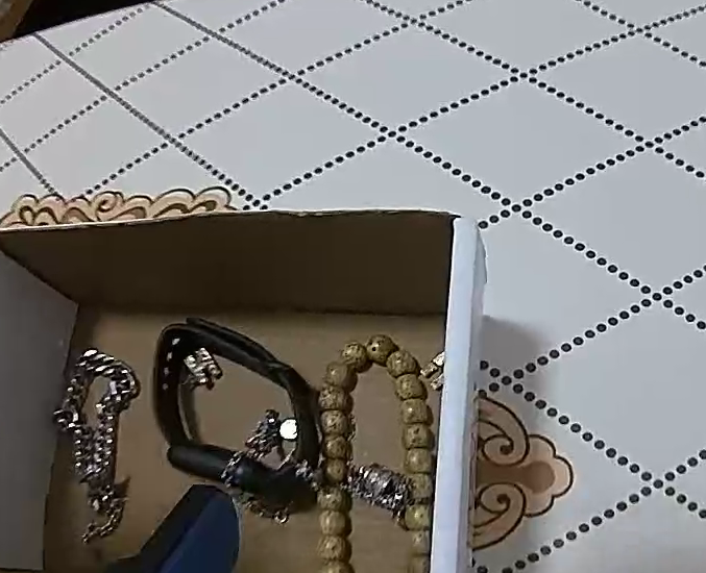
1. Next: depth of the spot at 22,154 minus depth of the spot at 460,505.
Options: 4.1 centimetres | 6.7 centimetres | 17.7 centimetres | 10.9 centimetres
17.7 centimetres
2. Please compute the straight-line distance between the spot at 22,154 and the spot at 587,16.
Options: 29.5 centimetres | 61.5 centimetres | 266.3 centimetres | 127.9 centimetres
29.5 centimetres
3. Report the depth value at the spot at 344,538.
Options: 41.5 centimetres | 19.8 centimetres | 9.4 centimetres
19.8 centimetres
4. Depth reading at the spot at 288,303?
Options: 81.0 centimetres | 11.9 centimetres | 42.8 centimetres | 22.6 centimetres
22.6 centimetres
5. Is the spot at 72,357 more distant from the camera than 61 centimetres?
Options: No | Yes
No
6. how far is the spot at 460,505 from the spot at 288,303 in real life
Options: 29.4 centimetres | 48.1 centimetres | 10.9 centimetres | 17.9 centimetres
10.9 centimetres
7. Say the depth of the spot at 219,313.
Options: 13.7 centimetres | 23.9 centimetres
23.9 centimetres
